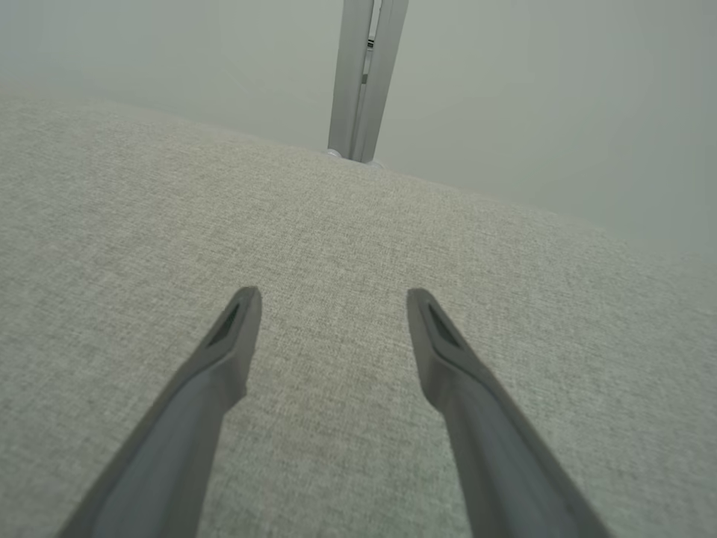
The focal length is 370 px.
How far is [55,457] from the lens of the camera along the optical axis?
90mm

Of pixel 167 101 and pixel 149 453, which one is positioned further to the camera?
pixel 167 101

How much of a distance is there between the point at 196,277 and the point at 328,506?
0.320ft

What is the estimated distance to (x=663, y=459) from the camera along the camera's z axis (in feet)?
0.427

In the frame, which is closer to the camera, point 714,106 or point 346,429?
point 346,429

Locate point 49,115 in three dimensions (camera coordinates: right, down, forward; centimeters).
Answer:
(-22.6, -11.3, 24.1)

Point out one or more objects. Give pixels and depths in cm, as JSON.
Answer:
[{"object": "metal post", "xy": [355, 75], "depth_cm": 51.1}]

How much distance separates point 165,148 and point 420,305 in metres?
0.216

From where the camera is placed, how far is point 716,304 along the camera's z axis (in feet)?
0.699

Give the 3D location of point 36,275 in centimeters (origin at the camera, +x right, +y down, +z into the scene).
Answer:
(-12.8, 0.3, 13.1)

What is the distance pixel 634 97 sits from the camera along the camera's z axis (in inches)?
18.19

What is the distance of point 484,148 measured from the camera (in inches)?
21.04

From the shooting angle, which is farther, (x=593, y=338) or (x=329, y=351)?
(x=593, y=338)

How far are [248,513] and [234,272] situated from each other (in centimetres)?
9.0

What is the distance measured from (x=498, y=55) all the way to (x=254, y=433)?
1.689 ft

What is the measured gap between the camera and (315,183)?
0.229m

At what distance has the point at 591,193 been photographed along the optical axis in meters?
0.542

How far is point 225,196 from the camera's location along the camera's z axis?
0.197 m
